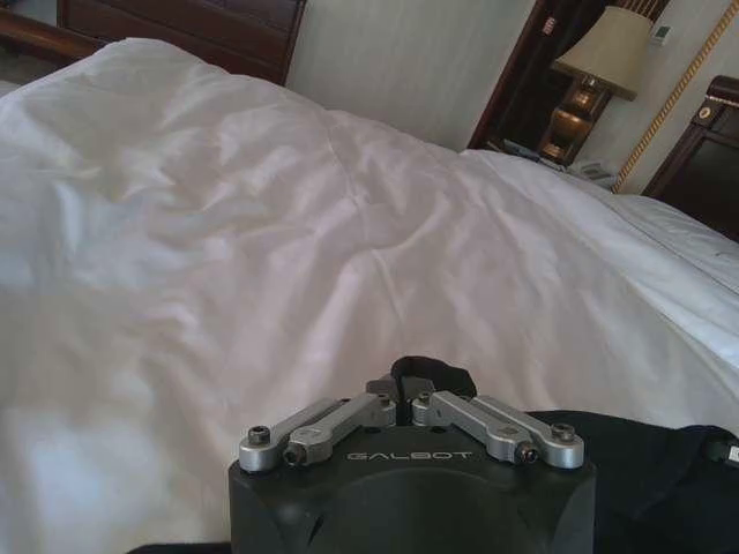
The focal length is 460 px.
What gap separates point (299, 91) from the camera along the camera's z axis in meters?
3.09

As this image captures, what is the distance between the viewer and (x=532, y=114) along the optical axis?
3362 mm

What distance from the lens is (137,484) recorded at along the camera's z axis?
0.811ft

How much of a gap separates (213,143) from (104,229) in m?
0.35

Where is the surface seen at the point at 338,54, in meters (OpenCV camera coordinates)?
(-0.220, -1.532, 3.037)

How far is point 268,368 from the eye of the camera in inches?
14.32

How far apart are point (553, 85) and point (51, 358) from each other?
3620 millimetres

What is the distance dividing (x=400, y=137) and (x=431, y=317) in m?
0.94

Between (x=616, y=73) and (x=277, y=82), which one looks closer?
(x=616, y=73)

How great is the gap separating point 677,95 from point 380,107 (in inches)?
73.85

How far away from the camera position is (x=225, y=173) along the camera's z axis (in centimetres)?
64.6

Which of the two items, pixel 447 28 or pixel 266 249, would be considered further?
pixel 447 28

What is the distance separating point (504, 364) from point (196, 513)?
1.131 ft

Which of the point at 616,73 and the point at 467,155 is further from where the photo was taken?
the point at 616,73

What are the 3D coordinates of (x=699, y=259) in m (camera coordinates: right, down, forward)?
(0.751, -0.055, 1.034)

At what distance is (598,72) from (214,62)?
1.96 meters

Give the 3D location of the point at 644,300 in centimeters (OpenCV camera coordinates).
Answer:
(53.4, 3.5, 88.4)

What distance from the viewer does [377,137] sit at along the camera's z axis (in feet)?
3.83

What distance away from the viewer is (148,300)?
1.284 feet

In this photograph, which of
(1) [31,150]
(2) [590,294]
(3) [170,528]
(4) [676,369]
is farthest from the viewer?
(2) [590,294]

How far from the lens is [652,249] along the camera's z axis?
1.01 metres

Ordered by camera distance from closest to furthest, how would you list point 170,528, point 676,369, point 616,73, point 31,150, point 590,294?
1. point 170,528
2. point 31,150
3. point 676,369
4. point 590,294
5. point 616,73

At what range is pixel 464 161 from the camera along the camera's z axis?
4.656 ft
